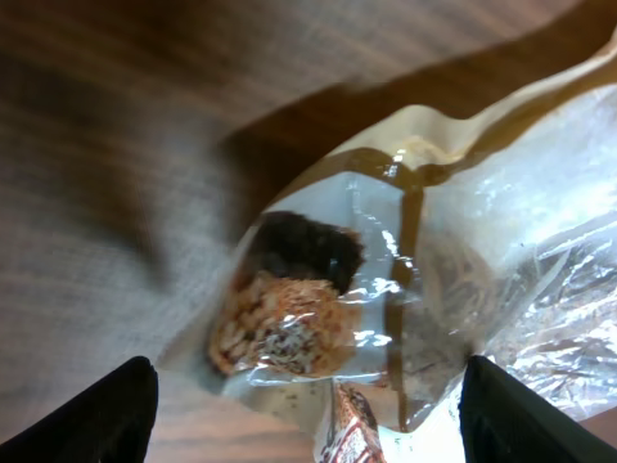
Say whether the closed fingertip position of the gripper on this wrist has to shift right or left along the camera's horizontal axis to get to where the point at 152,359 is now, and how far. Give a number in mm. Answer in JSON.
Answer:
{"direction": "left", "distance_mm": 43}

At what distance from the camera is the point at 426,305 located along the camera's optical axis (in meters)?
0.095

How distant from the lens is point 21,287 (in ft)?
0.328

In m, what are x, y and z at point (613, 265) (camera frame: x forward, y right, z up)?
(0.113, 0.082, -0.009)

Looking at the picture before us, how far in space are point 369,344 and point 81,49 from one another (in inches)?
3.26

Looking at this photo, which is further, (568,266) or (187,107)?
(568,266)

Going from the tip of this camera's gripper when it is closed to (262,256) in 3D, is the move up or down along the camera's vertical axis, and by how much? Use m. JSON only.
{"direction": "up", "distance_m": 0.029}

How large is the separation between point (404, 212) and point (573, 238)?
0.168 feet

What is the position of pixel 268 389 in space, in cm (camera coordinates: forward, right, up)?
(9.2, -0.9, -3.5)

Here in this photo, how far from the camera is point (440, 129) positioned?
91 mm

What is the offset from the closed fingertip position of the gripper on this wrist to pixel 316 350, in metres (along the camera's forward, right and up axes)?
(-0.005, 0.004, 0.008)

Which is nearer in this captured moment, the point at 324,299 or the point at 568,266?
the point at 324,299

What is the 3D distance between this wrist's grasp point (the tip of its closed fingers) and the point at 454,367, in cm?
3.9

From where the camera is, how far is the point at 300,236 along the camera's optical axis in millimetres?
87

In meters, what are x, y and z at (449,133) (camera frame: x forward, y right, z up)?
(0.091, 0.031, 0.021)

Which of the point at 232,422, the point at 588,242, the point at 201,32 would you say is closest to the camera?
the point at 201,32

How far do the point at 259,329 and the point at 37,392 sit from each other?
0.267ft

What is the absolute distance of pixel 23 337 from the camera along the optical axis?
108 millimetres

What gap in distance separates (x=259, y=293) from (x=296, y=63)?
4.7 centimetres

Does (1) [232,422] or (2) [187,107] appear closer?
(2) [187,107]

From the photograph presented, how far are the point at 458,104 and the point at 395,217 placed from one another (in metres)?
0.031

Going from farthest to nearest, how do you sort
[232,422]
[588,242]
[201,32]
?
[232,422] → [588,242] → [201,32]

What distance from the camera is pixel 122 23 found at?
0.075 metres

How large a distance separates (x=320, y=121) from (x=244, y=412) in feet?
0.335

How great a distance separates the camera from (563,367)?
0.399 feet

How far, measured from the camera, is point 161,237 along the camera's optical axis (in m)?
0.099

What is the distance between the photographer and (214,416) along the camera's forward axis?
0.139m
